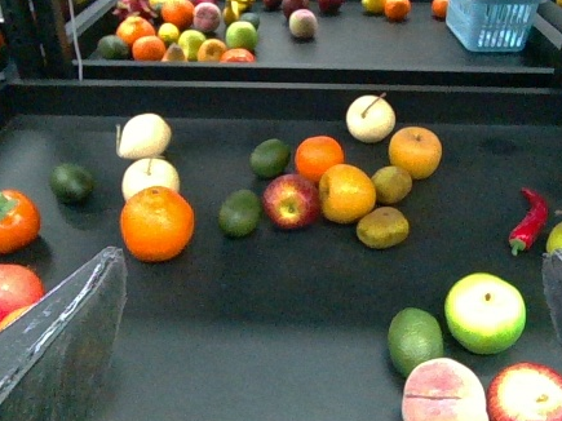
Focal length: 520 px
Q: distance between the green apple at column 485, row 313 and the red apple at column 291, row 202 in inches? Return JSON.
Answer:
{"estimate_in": 11.3}
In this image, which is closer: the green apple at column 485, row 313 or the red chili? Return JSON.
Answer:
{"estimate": "green apple"}
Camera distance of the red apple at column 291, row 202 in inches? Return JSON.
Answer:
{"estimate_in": 28.1}
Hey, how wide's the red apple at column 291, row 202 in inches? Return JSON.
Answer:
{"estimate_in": 3.1}
